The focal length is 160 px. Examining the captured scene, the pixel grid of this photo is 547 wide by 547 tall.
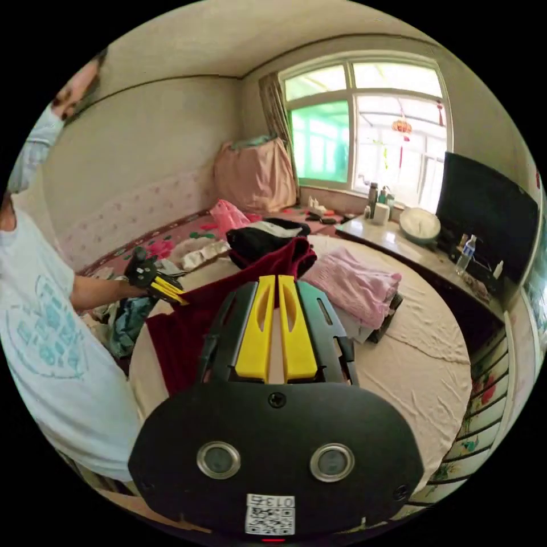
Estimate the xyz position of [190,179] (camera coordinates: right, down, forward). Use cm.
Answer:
(-126.7, -146.1, 193.7)

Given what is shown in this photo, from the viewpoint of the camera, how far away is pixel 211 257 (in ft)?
3.25

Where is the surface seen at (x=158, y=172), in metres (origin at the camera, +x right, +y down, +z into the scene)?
(-1.648, -1.467, 1.594)

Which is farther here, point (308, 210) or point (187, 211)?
point (187, 211)

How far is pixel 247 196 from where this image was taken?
1860mm

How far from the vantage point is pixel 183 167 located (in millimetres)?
1769

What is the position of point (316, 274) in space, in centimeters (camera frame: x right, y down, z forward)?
(14.8, -1.0, 55.2)

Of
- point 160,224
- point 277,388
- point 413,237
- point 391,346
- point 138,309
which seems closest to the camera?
point 277,388

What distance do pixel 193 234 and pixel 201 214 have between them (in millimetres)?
772

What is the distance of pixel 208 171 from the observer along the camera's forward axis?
2015 mm

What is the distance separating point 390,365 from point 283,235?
0.65 metres

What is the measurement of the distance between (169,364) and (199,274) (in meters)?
0.50

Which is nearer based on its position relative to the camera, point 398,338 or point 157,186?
point 398,338

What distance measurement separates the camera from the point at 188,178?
190.8cm

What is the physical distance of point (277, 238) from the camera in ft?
2.20

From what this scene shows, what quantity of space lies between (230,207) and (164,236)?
1261 mm

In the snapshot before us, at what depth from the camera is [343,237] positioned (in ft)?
3.46

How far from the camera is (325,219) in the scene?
4.748 feet

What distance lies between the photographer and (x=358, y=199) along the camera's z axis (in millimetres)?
1381

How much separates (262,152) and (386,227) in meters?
1.54

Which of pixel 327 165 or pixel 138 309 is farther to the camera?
pixel 327 165

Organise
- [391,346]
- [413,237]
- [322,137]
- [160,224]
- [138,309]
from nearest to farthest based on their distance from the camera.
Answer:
1. [391,346]
2. [138,309]
3. [413,237]
4. [322,137]
5. [160,224]

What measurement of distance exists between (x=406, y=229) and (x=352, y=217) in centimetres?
52.3
